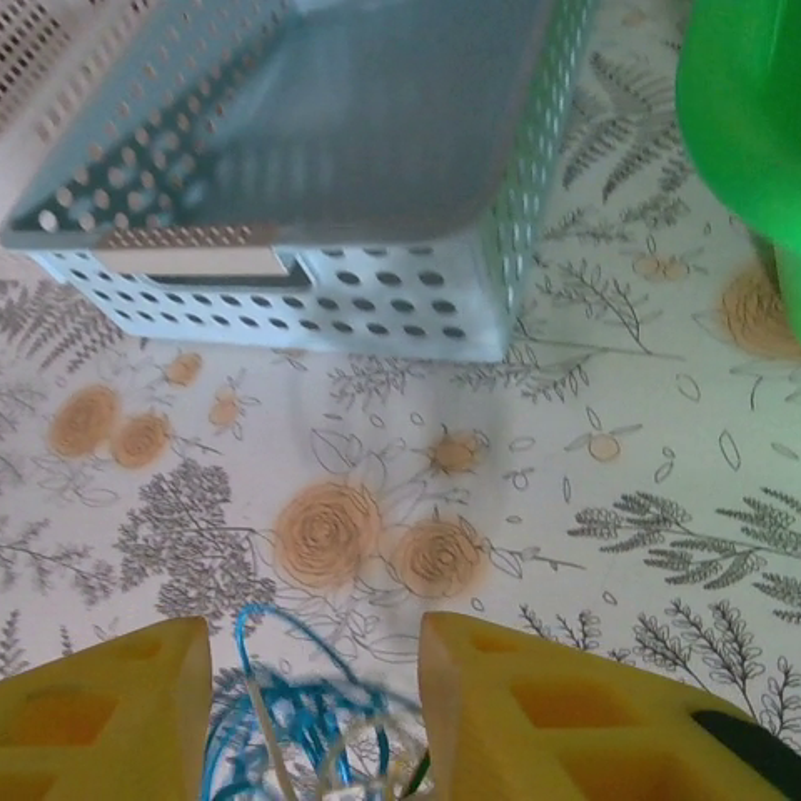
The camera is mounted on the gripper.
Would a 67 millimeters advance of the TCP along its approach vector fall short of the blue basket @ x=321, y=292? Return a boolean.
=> true
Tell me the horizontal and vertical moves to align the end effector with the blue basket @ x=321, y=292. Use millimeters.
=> It needs 5 millimeters to the right and 8 millimeters up.
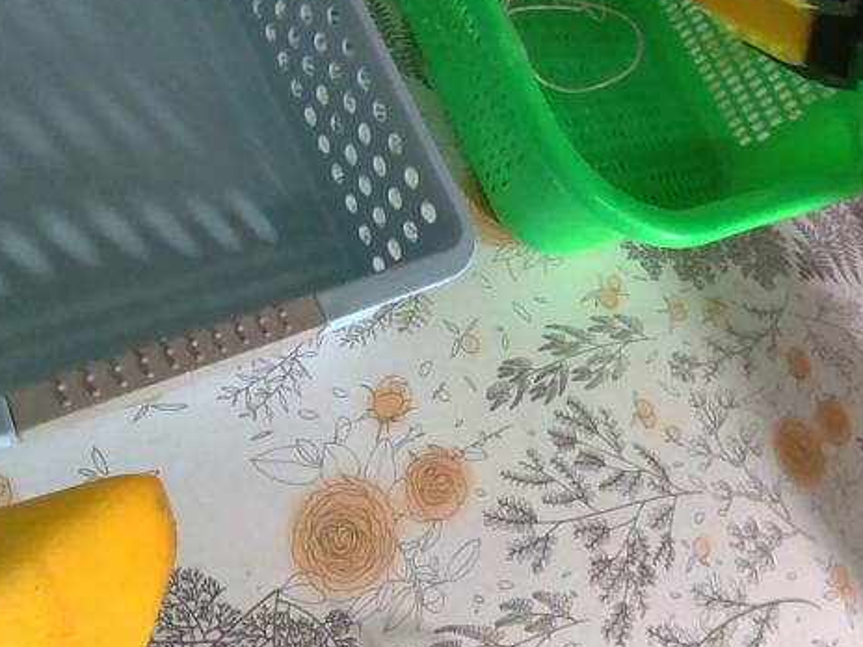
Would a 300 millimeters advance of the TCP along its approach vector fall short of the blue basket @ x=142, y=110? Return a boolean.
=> false
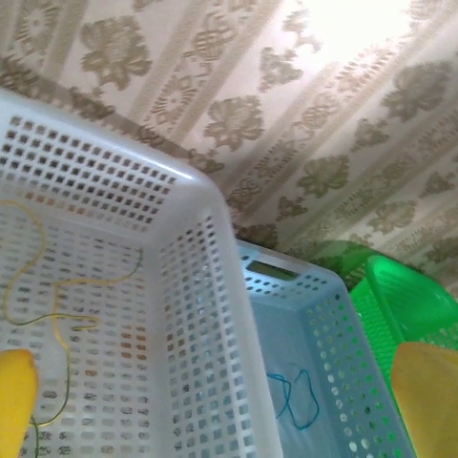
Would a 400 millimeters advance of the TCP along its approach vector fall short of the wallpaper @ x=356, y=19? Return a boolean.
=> false
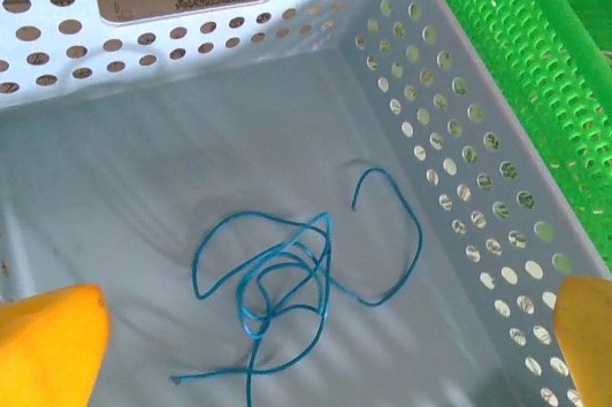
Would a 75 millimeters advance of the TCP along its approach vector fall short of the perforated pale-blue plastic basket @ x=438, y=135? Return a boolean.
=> true
